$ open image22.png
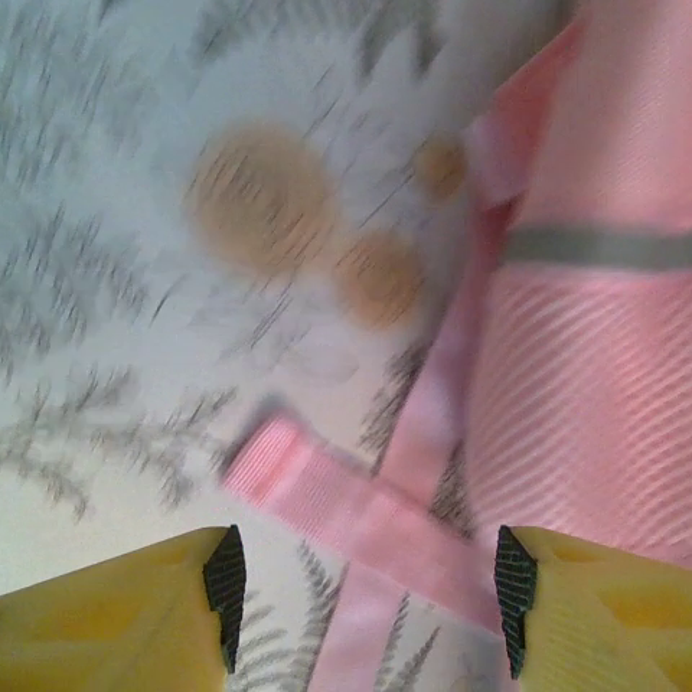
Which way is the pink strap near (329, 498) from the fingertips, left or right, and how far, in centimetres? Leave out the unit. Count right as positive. -1.2
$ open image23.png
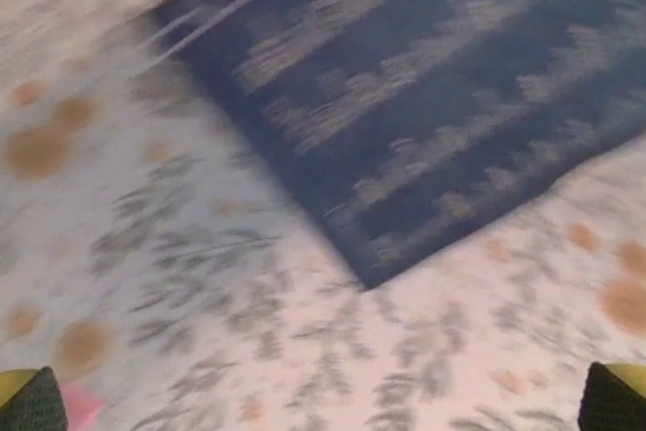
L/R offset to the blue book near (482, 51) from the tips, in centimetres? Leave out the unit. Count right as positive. 5.0
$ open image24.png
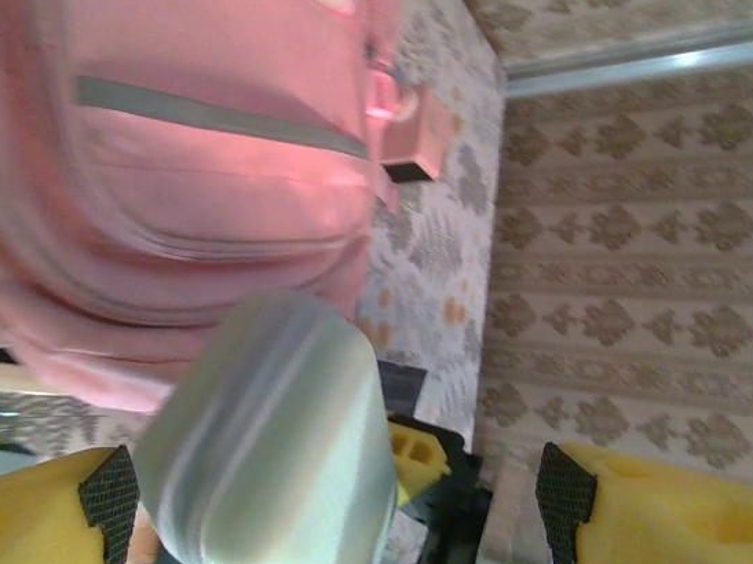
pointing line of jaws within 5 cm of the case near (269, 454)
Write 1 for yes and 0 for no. 1
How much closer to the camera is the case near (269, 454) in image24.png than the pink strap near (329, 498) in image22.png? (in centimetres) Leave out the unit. 4.3
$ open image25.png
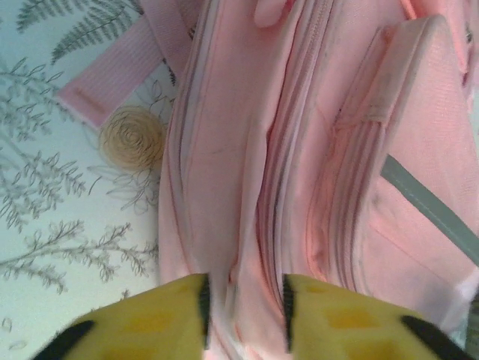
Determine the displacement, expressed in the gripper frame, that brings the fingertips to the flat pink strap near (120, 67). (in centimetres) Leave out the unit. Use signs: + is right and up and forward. -7.4, 5.7, 11.3
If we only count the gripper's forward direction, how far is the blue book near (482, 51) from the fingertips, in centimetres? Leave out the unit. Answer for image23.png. 11.8
